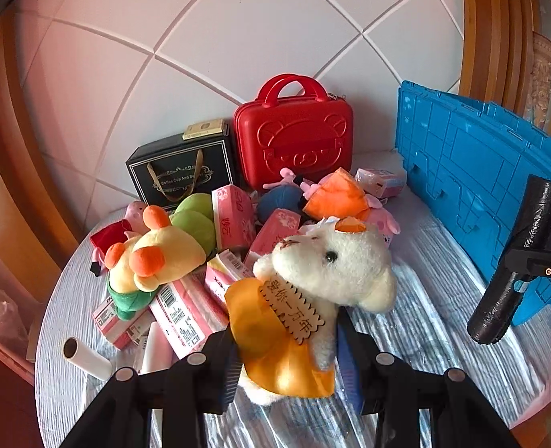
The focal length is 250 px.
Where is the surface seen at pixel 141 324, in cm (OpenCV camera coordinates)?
(-23.4, 16.6, 35.6)

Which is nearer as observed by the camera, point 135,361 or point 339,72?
point 135,361

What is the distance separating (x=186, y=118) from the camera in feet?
2.057

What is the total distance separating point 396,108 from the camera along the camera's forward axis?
74.2 centimetres

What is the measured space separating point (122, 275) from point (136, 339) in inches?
5.03

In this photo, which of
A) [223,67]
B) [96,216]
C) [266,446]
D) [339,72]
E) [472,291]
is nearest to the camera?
[266,446]

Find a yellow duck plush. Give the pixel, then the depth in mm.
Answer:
(156,259), 280 mm

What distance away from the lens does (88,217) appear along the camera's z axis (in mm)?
700

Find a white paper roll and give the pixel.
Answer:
(84, 355)

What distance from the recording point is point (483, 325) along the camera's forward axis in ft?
0.447

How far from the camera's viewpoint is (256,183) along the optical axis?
2.014 feet

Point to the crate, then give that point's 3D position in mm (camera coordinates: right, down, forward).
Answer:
(470, 187), at (358, -80, 350)

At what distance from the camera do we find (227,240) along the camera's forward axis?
1.393 feet

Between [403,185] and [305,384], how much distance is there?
2.038 feet

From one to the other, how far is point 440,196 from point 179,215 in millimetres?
546

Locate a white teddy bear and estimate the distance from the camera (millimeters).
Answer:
(329, 267), 97 millimeters

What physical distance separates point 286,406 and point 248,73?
74.7 centimetres

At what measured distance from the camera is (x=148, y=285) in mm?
286

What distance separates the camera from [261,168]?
588 millimetres

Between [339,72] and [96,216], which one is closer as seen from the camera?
[339,72]

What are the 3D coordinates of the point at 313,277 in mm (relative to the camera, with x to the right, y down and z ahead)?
(15, 21, 97)
